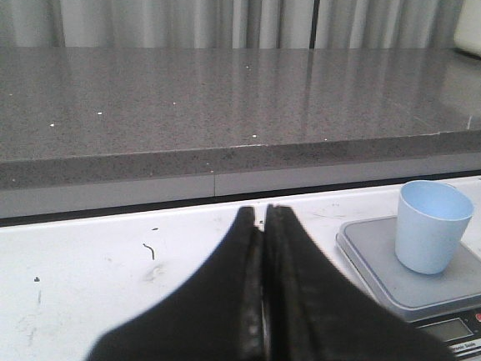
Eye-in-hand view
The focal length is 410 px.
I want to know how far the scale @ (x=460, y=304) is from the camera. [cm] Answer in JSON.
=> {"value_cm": 43.0}
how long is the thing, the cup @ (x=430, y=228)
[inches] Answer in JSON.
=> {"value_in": 4.0}
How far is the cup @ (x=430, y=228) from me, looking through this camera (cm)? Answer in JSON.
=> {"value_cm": 41.9}
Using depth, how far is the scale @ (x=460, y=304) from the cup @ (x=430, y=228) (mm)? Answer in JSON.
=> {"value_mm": 90}
